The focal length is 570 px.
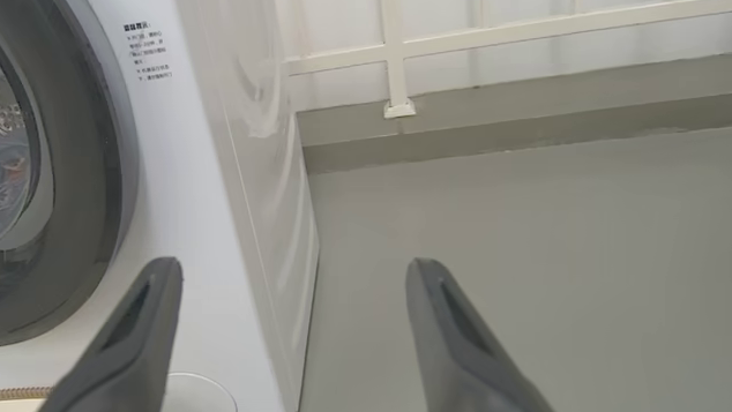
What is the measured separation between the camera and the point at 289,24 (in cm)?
120.0

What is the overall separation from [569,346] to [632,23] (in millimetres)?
793

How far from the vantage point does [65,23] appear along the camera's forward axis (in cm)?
36.1

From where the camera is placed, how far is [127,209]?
453mm

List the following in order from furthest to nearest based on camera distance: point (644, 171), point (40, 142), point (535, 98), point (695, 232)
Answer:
point (535, 98) → point (644, 171) → point (695, 232) → point (40, 142)

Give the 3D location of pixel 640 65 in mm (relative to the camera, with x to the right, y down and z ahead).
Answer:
(616, -324, 1382)

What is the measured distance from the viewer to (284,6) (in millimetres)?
1185

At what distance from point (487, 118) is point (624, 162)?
0.27m

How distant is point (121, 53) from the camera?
0.41 metres

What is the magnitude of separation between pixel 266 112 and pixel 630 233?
62.3 centimetres

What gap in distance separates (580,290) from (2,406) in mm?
748

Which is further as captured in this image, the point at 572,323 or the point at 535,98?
the point at 535,98

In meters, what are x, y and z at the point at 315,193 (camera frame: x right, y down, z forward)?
(-0.110, -0.028, 1.204)

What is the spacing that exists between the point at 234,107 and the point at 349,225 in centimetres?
57.2

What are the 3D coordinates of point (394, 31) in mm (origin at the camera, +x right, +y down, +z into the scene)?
(56, -366, 1192)

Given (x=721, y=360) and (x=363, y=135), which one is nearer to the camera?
(x=721, y=360)

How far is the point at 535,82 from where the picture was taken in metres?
1.38

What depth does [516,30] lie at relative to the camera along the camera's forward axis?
4.042 feet

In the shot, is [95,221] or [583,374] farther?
[583,374]

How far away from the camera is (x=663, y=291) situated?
81.7 centimetres

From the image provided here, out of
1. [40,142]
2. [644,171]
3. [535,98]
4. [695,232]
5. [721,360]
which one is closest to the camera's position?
[40,142]

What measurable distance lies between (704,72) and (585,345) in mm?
861

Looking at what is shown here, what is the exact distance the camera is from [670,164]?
1.13m
